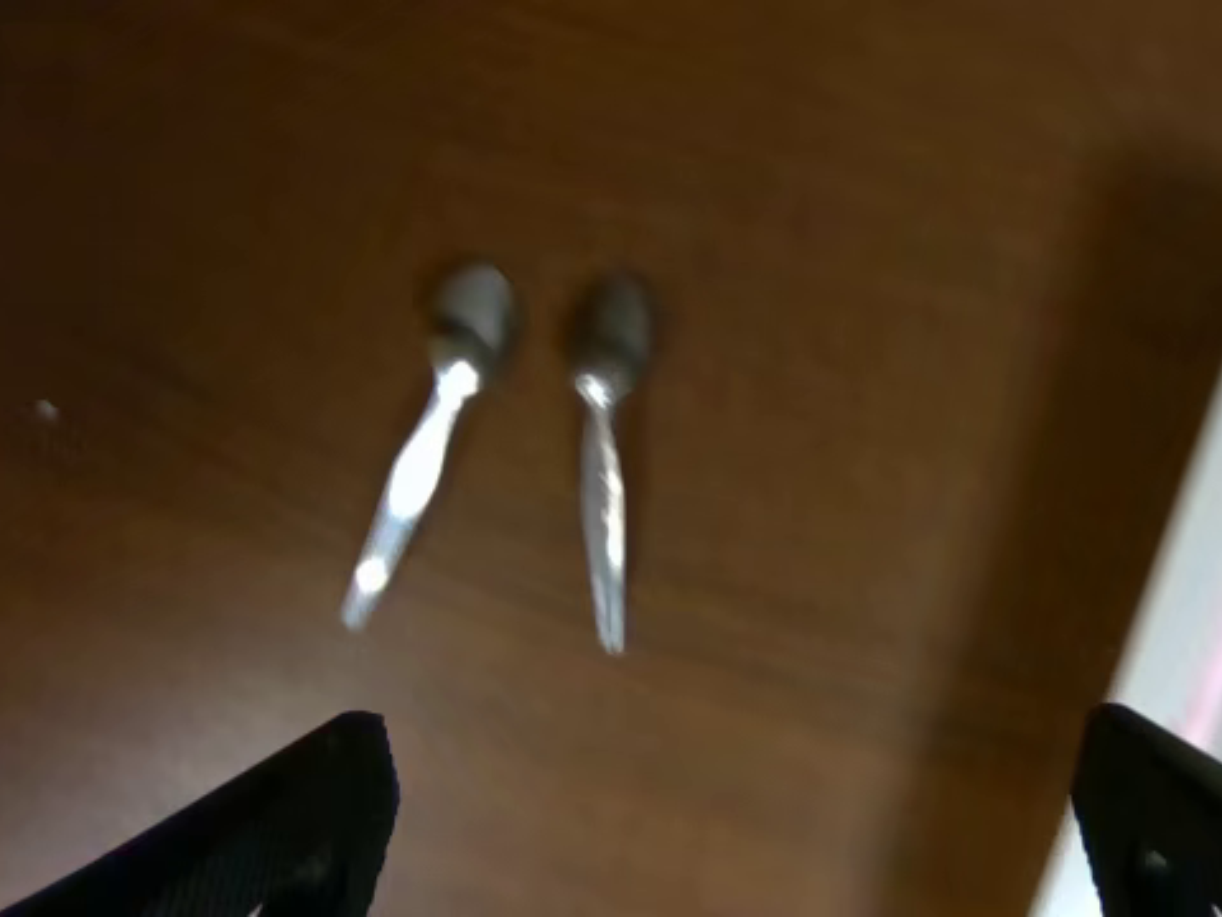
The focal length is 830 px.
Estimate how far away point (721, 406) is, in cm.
28.1
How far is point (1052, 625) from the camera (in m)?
0.281
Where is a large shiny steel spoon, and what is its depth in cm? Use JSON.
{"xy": [617, 309], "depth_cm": 27.8}
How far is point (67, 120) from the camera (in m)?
0.289
